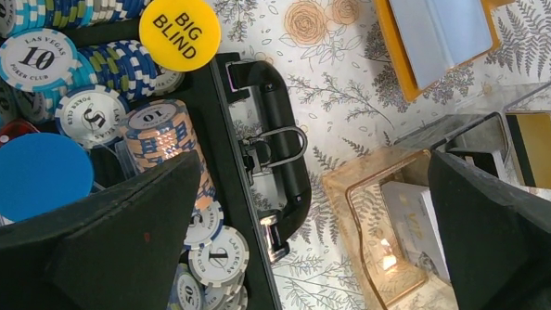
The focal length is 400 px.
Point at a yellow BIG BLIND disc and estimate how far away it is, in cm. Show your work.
Pixel: (179, 21)
Opposite edges: (139, 32), (220, 32)
Span in pixels = 220 - 139 = 81 px
Real span ≈ 4.9 cm
Depth = focal length · real span / span in pixels = 400 · 4.9 / 81 = 24.2 cm
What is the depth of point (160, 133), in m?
0.225
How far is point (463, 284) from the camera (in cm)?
11.6
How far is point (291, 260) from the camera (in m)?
0.351
